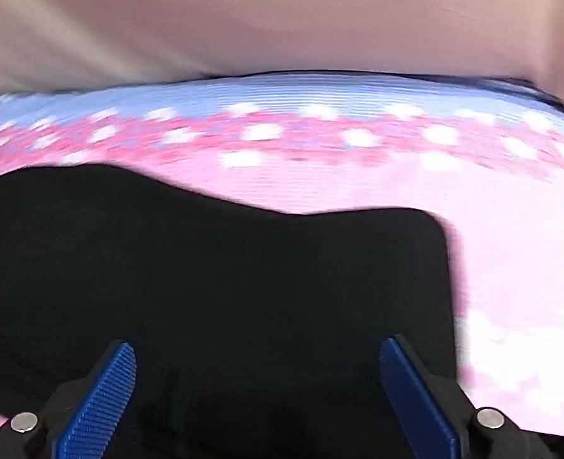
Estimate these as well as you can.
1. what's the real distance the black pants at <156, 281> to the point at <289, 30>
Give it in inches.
12.7
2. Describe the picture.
A black item that looks like folded fabric lies on a patterned pink, white and blue cloth, with two blue-and-black gripper fingertips at the bottom of the view.
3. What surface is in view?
It is a pink cloth with white spots and a blue band along the far side.
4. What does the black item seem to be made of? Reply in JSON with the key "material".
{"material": "fabric"}
